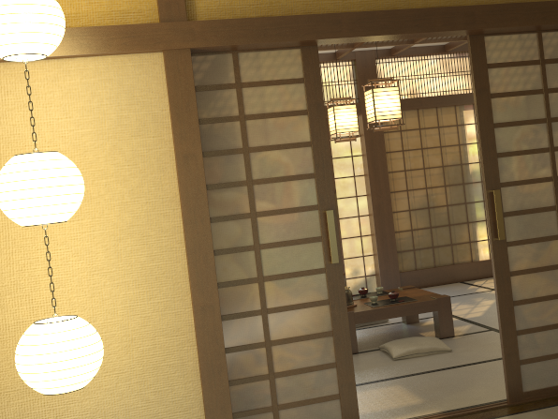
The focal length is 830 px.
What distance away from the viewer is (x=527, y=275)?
4958mm

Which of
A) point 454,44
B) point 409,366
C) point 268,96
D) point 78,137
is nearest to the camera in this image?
point 78,137

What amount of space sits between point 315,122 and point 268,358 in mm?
1346

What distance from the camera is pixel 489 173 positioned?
490cm

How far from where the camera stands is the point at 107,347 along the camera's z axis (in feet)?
14.3

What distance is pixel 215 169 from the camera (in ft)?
15.1

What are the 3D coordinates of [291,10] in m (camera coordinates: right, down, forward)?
(0.07, -1.09, 4.54)

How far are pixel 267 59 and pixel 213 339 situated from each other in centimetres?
156

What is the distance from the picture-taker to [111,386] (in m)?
4.38

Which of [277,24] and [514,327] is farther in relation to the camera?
[514,327]

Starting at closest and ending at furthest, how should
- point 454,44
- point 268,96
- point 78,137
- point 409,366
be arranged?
point 78,137 → point 268,96 → point 409,366 → point 454,44

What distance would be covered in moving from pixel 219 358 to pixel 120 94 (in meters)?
1.47

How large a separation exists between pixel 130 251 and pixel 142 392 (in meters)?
0.73

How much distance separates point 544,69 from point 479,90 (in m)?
0.46

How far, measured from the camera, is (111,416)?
4.38 metres

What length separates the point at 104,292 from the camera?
437 cm

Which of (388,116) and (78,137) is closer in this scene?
(78,137)

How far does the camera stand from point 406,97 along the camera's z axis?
10.3 metres

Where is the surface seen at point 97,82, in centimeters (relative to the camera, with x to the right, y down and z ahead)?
(-93, -66, 435)

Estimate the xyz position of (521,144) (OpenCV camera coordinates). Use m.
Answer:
(1.48, -0.39, 4.95)

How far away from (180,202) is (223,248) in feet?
1.23

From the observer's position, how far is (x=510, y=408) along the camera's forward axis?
4.86 m
